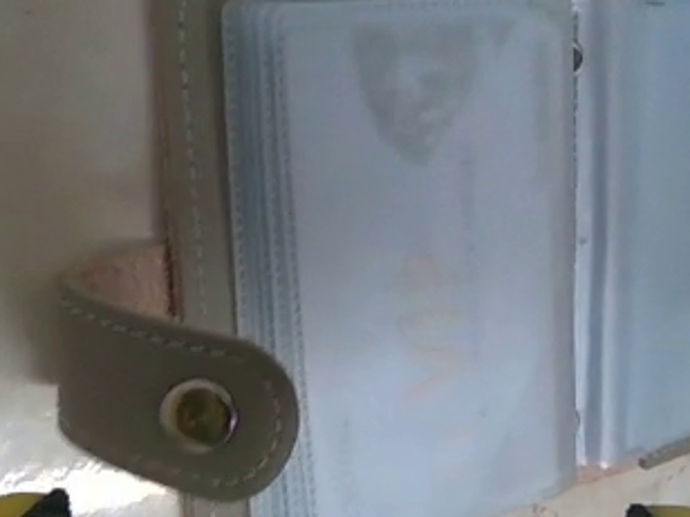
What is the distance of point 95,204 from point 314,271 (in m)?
0.04

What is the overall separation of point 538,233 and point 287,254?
50mm

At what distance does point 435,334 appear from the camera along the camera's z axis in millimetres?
154

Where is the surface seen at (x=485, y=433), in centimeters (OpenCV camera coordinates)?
(2.6, 3.2, 16.2)

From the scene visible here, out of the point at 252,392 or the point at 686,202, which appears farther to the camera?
the point at 686,202

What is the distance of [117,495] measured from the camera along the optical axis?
14.1 centimetres

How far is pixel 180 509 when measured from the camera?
5.77 inches

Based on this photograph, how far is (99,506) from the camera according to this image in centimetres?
14.0

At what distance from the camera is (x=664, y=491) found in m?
0.21

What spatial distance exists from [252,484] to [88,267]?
1.64 inches

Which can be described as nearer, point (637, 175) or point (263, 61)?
point (263, 61)

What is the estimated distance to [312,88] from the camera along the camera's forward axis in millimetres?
135

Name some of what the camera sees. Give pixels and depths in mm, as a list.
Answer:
- card holder (514, 260): 159 mm

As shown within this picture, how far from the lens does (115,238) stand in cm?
13.3

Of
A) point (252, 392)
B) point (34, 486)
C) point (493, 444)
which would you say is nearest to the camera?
point (252, 392)

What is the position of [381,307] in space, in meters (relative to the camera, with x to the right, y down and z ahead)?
(0.006, 0.008, 0.147)

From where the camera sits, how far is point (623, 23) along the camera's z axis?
163 millimetres

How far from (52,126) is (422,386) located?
75mm
